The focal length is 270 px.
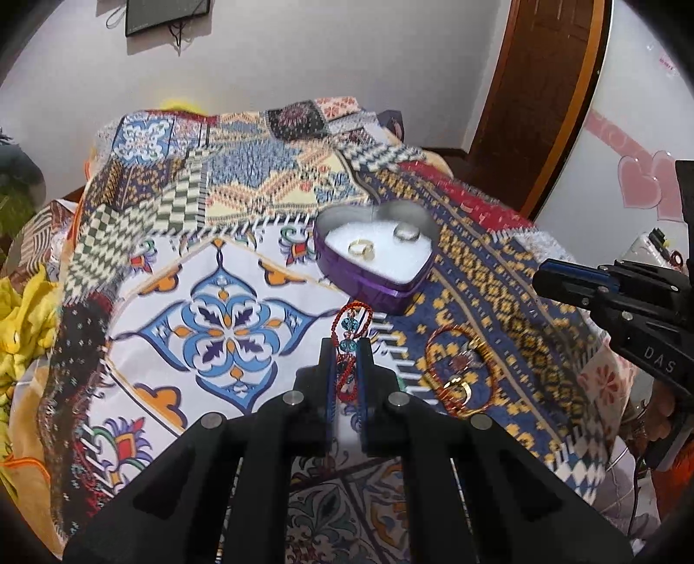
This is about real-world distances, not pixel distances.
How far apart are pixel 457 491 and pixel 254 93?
1484mm

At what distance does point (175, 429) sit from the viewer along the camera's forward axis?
0.094 meters

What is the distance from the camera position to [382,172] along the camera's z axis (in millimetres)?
323

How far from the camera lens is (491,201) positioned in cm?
31.7

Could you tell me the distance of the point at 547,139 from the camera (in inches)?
46.45

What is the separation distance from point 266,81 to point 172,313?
1.365 m

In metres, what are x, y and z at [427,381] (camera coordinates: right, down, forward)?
(0.050, 0.064, 0.155)

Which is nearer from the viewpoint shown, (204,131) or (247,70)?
(204,131)

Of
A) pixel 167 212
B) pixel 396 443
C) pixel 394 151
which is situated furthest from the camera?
pixel 394 151

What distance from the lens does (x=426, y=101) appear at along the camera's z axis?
4.831ft

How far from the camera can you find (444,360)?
165mm

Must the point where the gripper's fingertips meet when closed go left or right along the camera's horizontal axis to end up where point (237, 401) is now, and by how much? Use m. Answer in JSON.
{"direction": "left", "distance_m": 0.056}

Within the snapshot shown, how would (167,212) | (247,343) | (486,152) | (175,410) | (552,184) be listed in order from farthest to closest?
1. (486,152)
2. (552,184)
3. (167,212)
4. (247,343)
5. (175,410)

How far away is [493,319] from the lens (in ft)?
0.603

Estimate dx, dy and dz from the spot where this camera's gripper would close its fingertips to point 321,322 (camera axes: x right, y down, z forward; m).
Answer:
(-0.018, -0.006, 0.050)

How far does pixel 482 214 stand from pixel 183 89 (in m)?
1.365

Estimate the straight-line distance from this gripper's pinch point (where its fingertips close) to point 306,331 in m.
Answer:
0.050

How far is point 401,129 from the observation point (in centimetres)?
130.0

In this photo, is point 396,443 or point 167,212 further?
point 167,212

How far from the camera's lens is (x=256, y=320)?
169 mm

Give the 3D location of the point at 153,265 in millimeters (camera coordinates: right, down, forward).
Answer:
(-148, -11, 164)

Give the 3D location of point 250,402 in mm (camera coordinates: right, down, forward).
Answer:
(-50, 63, 121)

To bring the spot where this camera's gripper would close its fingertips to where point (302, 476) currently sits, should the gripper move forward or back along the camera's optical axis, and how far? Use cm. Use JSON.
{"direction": "back", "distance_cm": 3.6}

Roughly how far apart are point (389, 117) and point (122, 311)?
4.932 feet

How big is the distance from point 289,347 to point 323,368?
2.69 inches

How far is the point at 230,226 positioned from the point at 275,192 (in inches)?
2.50

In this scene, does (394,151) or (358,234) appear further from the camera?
(394,151)
